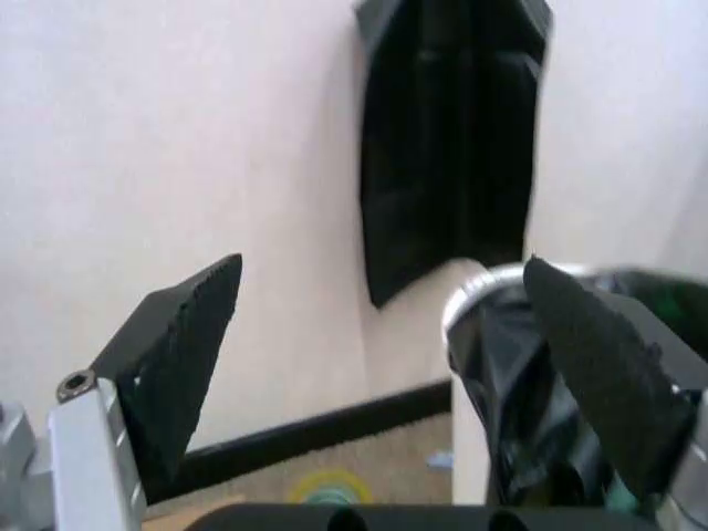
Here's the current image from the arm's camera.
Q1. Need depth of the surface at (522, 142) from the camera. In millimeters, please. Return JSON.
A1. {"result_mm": 443}

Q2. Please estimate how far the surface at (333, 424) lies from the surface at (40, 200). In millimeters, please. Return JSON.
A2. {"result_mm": 452}

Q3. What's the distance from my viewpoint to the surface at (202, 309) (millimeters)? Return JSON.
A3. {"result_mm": 98}

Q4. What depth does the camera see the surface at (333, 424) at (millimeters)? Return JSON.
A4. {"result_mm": 593}

